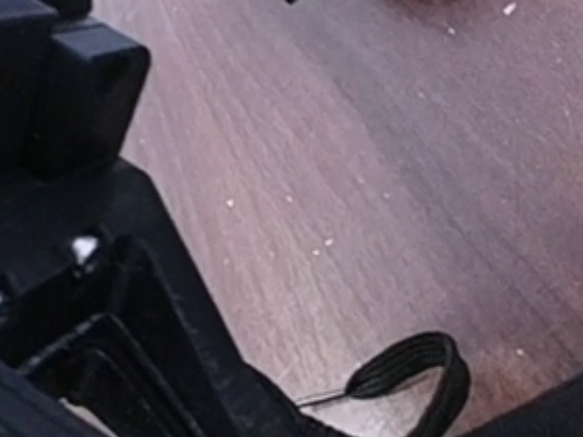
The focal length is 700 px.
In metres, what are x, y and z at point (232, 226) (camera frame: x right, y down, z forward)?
(-0.022, 0.003, 0.264)

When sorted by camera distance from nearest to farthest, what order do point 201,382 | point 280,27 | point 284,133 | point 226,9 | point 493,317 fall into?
point 201,382
point 493,317
point 284,133
point 280,27
point 226,9

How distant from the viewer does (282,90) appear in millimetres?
274

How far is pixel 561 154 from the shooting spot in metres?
0.18

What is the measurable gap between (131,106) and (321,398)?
11.7cm

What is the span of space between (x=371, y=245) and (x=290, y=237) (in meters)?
0.04

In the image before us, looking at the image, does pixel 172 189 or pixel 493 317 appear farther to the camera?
pixel 172 189

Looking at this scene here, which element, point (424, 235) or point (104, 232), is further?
point (424, 235)

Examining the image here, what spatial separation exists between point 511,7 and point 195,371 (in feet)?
0.52

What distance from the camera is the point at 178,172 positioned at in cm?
30.5

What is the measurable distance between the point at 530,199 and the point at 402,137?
5.3 centimetres

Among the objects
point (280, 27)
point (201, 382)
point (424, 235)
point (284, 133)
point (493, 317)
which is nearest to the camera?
point (201, 382)

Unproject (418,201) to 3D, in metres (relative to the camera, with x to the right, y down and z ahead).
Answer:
(0.037, -0.005, 0.205)

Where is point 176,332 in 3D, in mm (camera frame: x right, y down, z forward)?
(-18, 18, 107)

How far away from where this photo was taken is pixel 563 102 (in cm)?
18.2

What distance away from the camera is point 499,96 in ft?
0.65

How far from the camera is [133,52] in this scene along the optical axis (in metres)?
0.11

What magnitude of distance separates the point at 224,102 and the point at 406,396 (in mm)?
164

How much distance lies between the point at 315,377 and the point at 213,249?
0.08 m

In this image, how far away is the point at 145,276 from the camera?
11.2 cm

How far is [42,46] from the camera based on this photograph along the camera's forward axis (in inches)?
3.90

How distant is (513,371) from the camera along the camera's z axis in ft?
0.54
